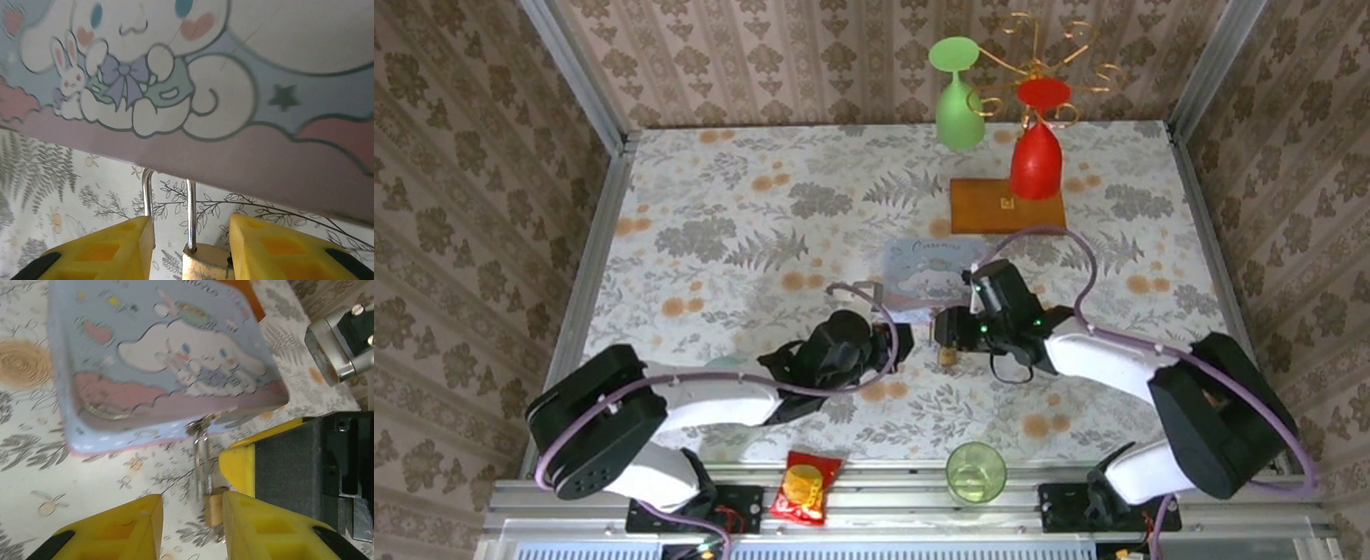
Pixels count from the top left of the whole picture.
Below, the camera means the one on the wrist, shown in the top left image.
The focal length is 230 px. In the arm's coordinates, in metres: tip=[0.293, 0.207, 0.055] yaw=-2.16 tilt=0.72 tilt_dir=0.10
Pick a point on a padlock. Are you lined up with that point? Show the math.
Padlock: at (204, 262)
Spot straight below the gripper: (226, 208)
Offset right in the image ≈ -0.005 m
Offset up in the image ≈ -0.024 m
Image right, in the arm's axes = (cos(yaw), sin(yaw)) = (cos(-2.16), sin(-2.16)) = (-0.556, -0.831)
Image up, in the arm's axes = (-sin(yaw), cos(yaw)) = (0.831, -0.556)
Move = offset right · image right + offset up · image up = -0.005 · (-0.556, -0.831) + (-0.024) · (0.831, -0.556) = (-0.017, 0.017) m
Goal = tip + move = (0.293, 0.207) + (-0.017, 0.017) = (0.276, 0.224) m
Distance to move = √((-0.017)² + 0.017²) = 0.024 m
Lined up (within 0.02 m)? 0.024 ≥ 0.02, so no
